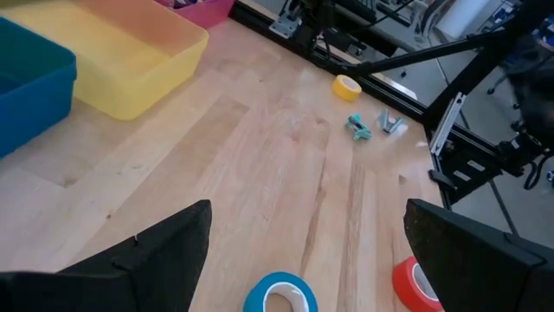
How far left/right, up/down and in/out from the fingertips is the orange tape roll at pixel x=414, y=290, in centimetres? Leave out the unit. Use signs: + is right and up and forward.
=> [+13.8, -18.4, +14.2]
